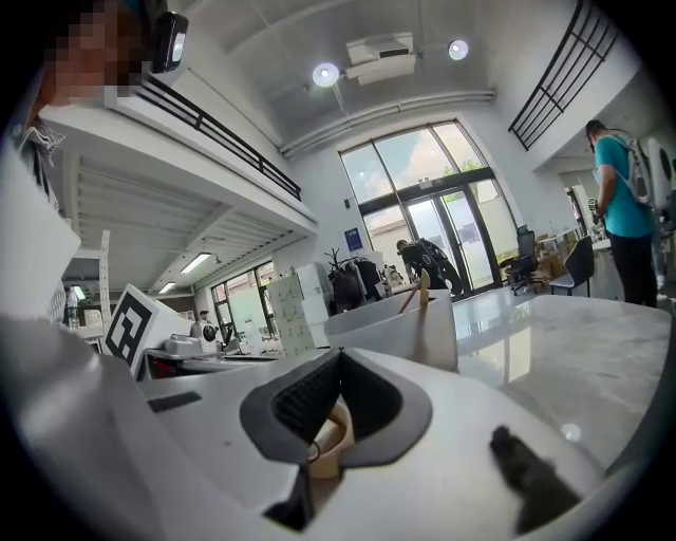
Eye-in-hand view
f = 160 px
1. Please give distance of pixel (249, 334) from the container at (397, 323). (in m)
5.09 meters.
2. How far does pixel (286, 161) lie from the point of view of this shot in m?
3.80 meters.
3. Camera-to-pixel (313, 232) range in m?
3.48 meters.
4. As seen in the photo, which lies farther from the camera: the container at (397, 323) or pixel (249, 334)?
Pixel (249, 334).
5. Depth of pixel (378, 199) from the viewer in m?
3.49 meters.
